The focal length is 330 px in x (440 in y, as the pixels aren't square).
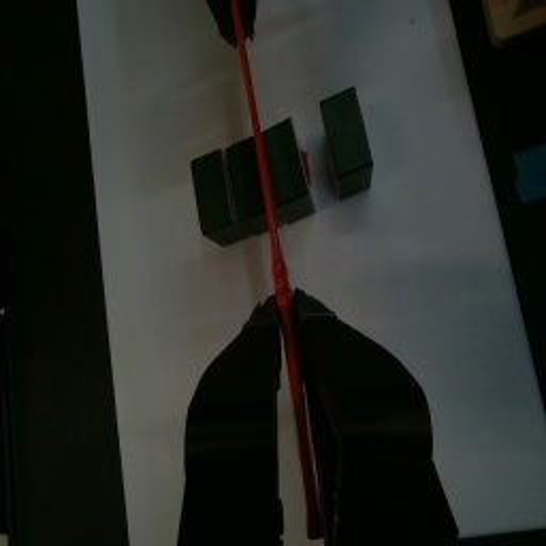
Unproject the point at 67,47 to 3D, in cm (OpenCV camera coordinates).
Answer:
(-18.3, -14.8, 28.9)

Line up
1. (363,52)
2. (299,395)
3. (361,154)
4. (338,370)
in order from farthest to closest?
(363,52), (361,154), (299,395), (338,370)

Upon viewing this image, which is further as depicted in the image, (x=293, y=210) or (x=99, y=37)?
(x=99, y=37)

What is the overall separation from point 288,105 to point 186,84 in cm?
8.5

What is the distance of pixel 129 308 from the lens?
25.7 cm

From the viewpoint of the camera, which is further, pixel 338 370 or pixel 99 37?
pixel 99 37

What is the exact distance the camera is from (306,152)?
235mm

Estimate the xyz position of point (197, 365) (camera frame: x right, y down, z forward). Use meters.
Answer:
(-0.057, 0.050, 0.241)

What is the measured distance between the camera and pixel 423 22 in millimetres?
225

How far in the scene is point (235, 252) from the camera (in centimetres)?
24.2

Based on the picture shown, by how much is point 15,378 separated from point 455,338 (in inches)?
13.26

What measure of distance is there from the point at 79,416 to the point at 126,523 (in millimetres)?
71

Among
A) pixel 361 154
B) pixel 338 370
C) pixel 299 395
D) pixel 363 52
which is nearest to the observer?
pixel 338 370

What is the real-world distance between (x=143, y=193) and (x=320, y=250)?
143 millimetres

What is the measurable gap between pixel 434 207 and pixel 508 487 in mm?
132

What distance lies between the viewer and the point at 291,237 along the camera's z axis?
234 millimetres

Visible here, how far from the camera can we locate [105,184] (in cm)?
27.0

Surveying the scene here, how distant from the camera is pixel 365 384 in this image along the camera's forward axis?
0.078 meters

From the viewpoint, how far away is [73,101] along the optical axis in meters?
0.284

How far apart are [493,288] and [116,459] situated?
0.908 ft

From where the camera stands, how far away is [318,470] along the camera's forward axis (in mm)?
104

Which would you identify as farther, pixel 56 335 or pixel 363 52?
pixel 56 335

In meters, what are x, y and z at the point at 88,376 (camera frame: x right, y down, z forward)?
(-0.147, 0.060, 0.260)
